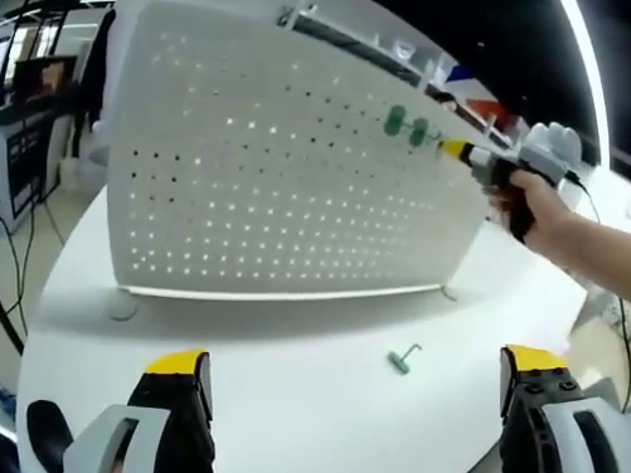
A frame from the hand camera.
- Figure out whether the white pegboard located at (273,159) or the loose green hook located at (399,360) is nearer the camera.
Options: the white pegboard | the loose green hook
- the white pegboard
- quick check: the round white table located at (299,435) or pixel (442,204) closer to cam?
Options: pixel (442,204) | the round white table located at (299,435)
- the round white table located at (299,435)
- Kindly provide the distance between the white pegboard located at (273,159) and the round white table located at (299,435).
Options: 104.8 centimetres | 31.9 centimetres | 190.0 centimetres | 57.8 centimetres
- 31.9 centimetres
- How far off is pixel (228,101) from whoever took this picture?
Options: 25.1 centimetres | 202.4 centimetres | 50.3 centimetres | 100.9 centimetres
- 25.1 centimetres
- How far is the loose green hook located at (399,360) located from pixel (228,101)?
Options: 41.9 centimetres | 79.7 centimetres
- 41.9 centimetres
